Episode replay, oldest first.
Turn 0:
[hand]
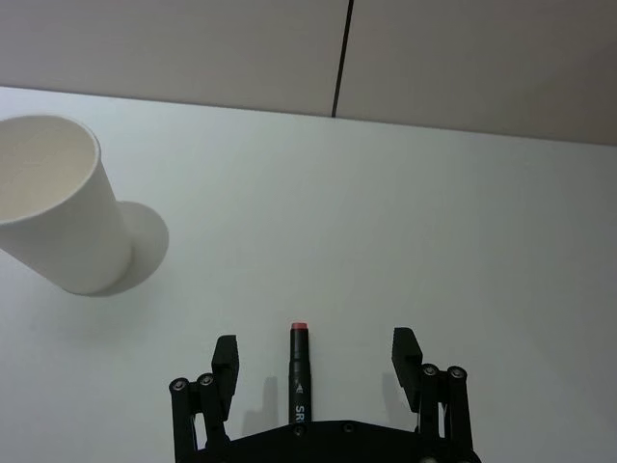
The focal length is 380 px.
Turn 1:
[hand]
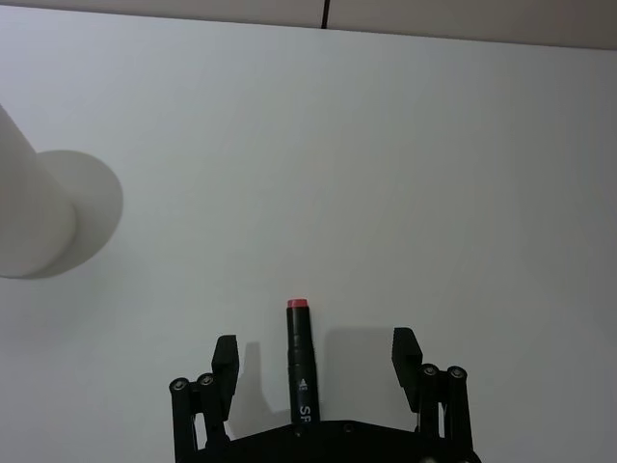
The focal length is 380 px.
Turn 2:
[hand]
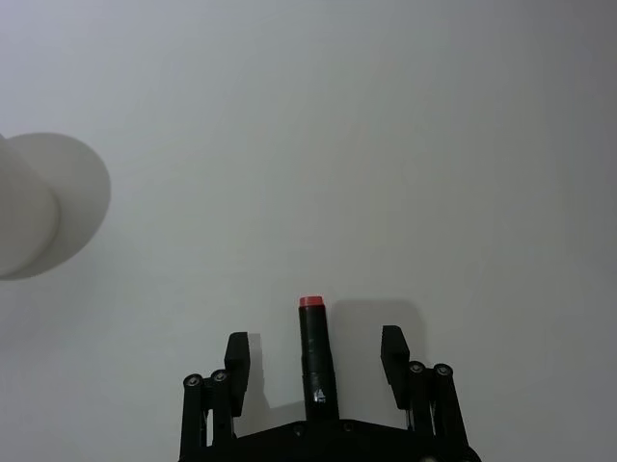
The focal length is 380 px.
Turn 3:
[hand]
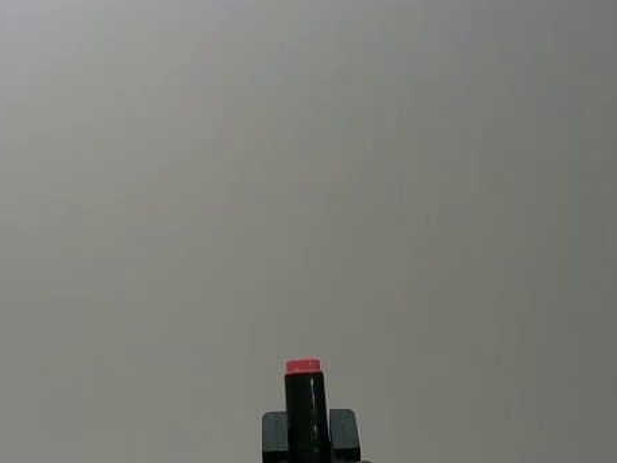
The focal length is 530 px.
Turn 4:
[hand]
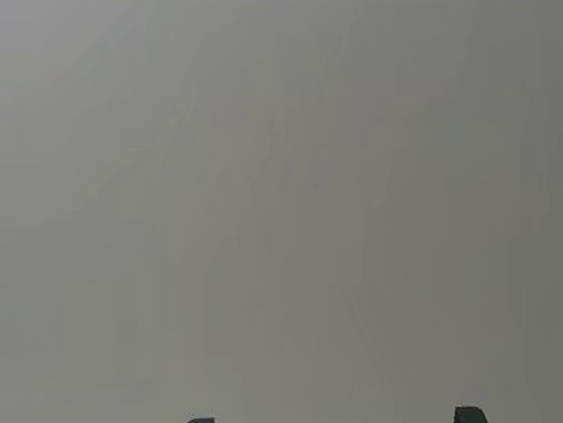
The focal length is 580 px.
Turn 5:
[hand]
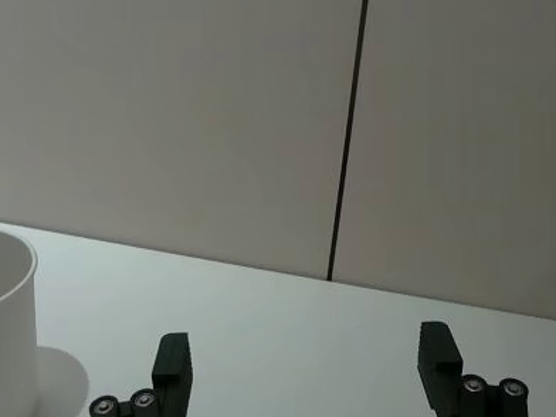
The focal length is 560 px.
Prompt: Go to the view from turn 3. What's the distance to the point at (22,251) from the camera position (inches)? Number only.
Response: 15.8

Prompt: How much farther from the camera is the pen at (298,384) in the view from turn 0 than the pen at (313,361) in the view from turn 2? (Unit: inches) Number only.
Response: 3.5

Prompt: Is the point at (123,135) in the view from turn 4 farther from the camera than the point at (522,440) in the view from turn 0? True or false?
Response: True

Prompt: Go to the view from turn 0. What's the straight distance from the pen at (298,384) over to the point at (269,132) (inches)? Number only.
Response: 11.8

